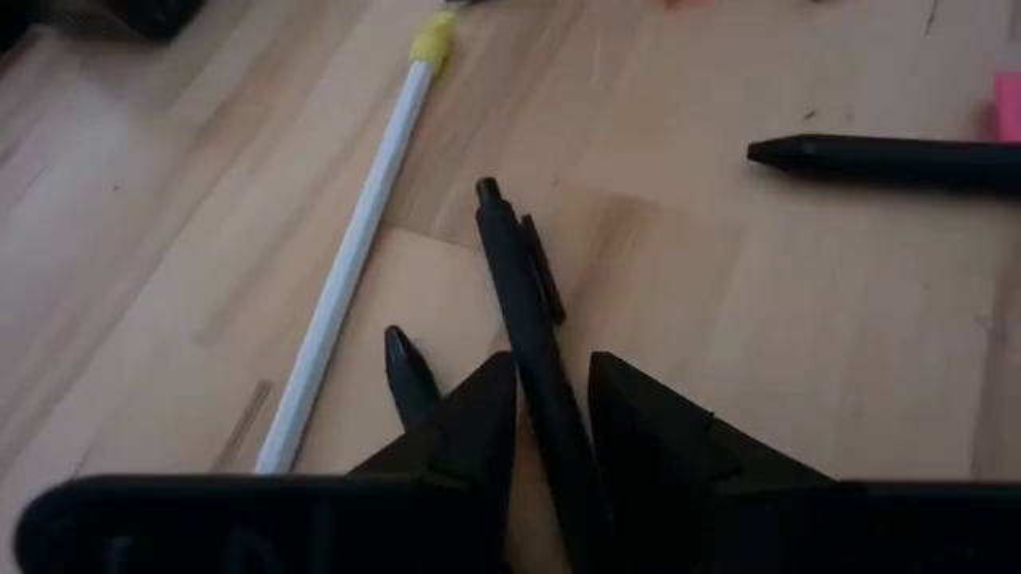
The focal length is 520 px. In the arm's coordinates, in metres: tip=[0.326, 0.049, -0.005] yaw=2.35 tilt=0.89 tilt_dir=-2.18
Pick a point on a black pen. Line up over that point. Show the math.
Black pen: pixel (535, 359)
Going straight down, the gripper lands at: (561, 382)
Gap right in the picture: about -0.004 m
Gap up in the picture: about 0.004 m
Picture right, in the arm's axes = (cos(yaw), sin(yaw)) = (cos(2.35), sin(2.35)) = (-0.703, 0.711)
Picture up, in the arm's axes = (-sin(yaw), cos(yaw)) = (-0.711, -0.703)
Move = gap right * picture right + gap up * picture up = -0.004 * (-0.703, 0.711) + 0.004 * (-0.711, -0.703) = (0.000, -0.006) m
Goal = tip + move = (0.326, 0.049) + (0.000, -0.006) = (0.326, 0.043) m
Distance to move = sqrt(0.000^2 + (-0.006)^2) = 0.006 m
Lined up before moving (within 0.02 m)? 0.006 < 0.02, so yes
